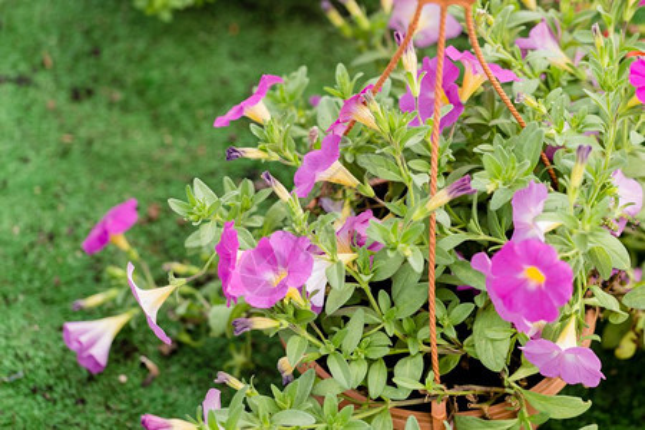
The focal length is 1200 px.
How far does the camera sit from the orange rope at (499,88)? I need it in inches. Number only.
33.7
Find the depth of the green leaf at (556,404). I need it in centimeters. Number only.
86.9
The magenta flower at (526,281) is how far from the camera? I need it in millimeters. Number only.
777
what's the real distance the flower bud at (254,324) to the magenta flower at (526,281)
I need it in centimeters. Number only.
20.0
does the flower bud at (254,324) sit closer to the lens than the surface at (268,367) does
yes
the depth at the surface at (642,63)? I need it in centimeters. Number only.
88.1
